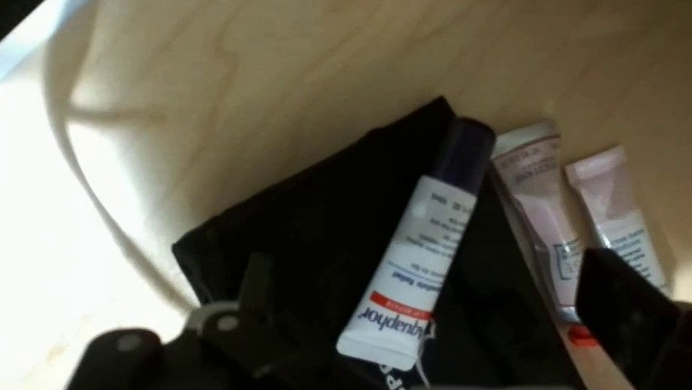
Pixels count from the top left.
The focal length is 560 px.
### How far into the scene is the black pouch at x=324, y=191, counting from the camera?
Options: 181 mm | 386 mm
181 mm

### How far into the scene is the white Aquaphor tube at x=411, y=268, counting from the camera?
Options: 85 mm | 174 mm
174 mm

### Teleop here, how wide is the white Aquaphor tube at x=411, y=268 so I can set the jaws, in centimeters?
2.0 cm

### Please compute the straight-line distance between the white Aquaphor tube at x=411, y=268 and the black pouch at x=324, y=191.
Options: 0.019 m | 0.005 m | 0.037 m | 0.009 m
0.037 m

